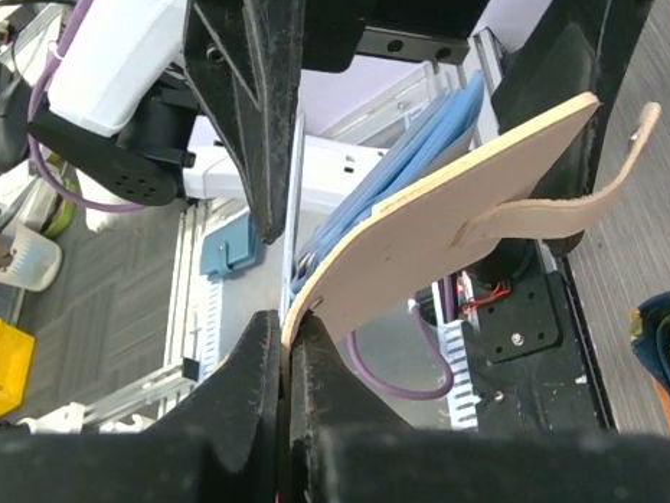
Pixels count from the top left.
### What's the depth of the surface at (55,361) in this frame? Roughly is fine.
120in

### Is the surface at (146,67) more remote from the camera than the surface at (669,167)? True or false?
False

### How far from the camera would you say the surface at (13,156) is? Roughly is fine.
23in

